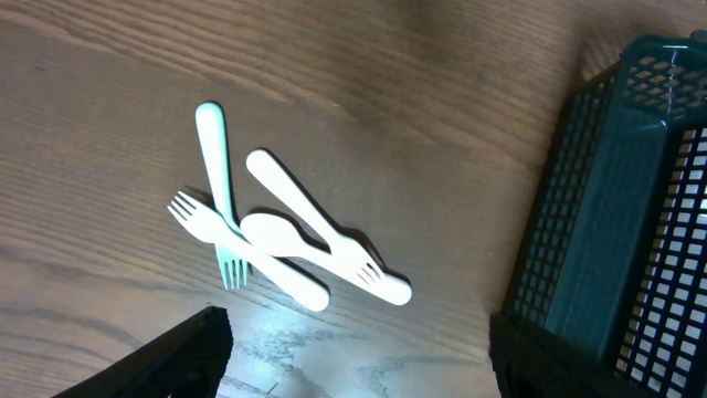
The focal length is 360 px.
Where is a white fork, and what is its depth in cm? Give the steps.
Location: (200, 220)
Opposite edges: (171, 201), (324, 306)
Size in pixels = √((324 - 171)² + (306 - 201)²) = 186 px
Physical size ≈ 16.0 cm
Distance from the camera = focal length · physical size / size in pixels = 360 · 16.0 / 186 = 31.0 cm
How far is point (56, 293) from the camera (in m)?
0.311
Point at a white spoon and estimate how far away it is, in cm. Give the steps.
Location: (271, 233)
Opposite edges: (243, 219), (407, 302)
Size in pixels = √((407 - 243)² + (302 - 219)²) = 184 px
Physical size ≈ 16.0 cm
Distance from the camera = focal length · physical size / size in pixels = 360 · 16.0 / 184 = 31.3 cm
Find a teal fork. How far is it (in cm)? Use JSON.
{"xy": [210, 114], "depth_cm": 30.6}
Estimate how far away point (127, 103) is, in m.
0.311
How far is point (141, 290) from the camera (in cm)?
31.4
